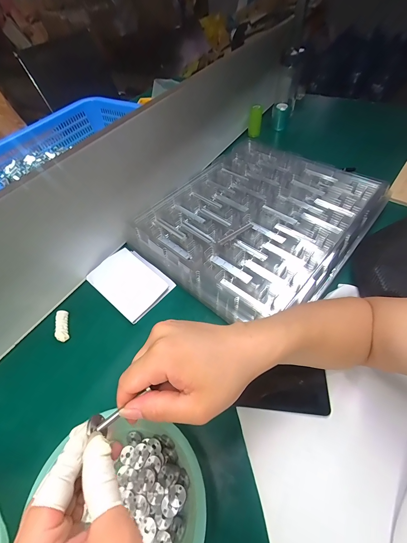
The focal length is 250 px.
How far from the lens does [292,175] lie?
604 mm

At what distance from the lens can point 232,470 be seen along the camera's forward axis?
0.327 metres

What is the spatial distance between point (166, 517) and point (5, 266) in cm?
46.2

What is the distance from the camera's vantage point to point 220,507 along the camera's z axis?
1.008 ft

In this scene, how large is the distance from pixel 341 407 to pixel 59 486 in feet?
1.115

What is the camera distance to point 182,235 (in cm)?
51.8

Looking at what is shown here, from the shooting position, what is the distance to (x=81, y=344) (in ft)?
1.436

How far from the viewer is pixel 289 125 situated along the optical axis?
2.811 feet

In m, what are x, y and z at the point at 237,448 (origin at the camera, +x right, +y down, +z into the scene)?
(0.045, 0.235, 0.338)

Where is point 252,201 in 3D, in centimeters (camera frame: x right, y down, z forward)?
(10.7, -15.4, 56.0)

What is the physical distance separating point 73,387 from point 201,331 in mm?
291

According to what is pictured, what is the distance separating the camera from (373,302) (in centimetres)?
33.9

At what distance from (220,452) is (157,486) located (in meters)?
0.086

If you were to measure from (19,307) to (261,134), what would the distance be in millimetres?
862

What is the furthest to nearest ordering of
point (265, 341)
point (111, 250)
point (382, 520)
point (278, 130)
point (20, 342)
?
point (278, 130) → point (111, 250) → point (20, 342) → point (382, 520) → point (265, 341)

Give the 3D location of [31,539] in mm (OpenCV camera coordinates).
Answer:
(-100, 156, 148)

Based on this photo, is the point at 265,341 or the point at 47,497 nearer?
the point at 47,497

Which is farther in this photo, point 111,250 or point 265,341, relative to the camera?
point 111,250

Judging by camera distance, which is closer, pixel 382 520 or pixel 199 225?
pixel 382 520

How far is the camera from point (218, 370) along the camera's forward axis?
203 millimetres

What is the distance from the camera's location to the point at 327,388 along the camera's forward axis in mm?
367

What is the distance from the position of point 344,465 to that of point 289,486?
0.231 feet

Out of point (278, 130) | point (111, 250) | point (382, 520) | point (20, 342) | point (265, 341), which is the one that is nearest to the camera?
point (265, 341)
